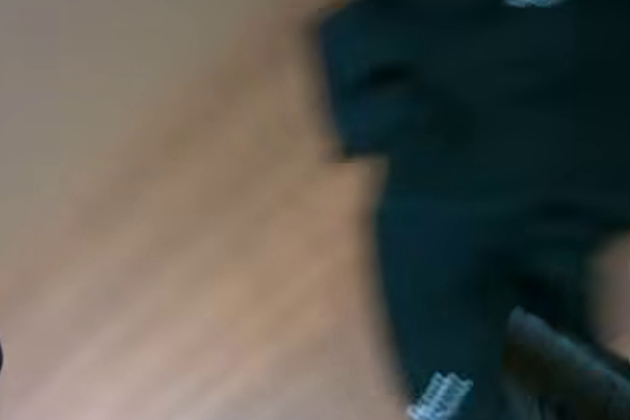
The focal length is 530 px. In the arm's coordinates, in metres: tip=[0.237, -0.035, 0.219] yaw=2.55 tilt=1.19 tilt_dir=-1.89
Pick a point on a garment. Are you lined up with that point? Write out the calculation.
Garment: at (554, 62)
Where the gripper would land if lowered straight down: below the picture
Error right in the picture ~ 0.081 m
Error up in the picture ~ 0.233 m
Picture right, in the arm's axes = (cos(yaw), sin(yaw)) = (cos(2.55), sin(2.55)) = (-0.830, 0.558)
Picture up, in the arm's axes = (-sin(yaw), cos(yaw)) = (-0.558, -0.830)
Move = error right * picture right + error up * picture up = 0.081 * (-0.830, 0.558) + 0.233 * (-0.558, -0.830) = (-0.197, -0.148) m
New position = tip + move = (0.237, -0.035) + (-0.197, -0.148) = (0.040, -0.183) m
Distance to move = sqrt((-0.197)**2 + (-0.148)**2) = 0.246 m
Lined up (within 0.02 m)? 0.246 >= 0.02, so no
